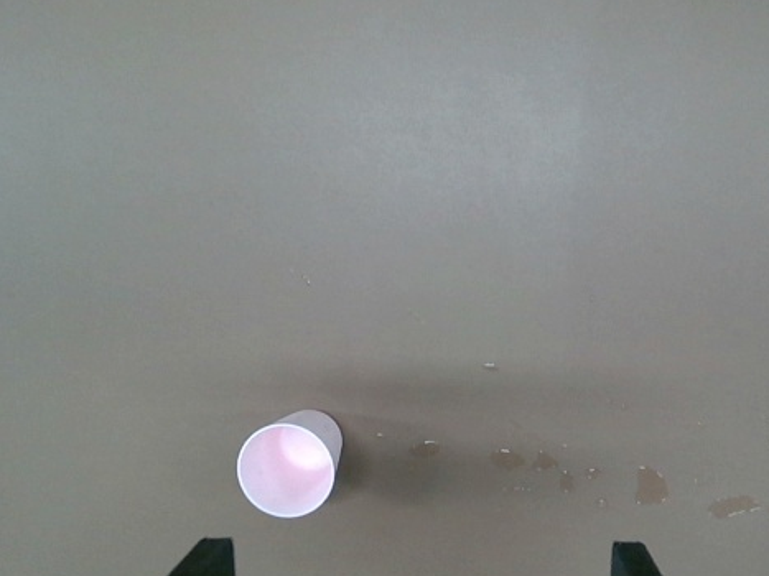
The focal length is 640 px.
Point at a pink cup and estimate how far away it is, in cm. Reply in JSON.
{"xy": [288, 469], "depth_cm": 56.1}
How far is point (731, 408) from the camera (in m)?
0.577
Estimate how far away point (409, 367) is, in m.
0.574
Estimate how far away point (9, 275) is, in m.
0.565
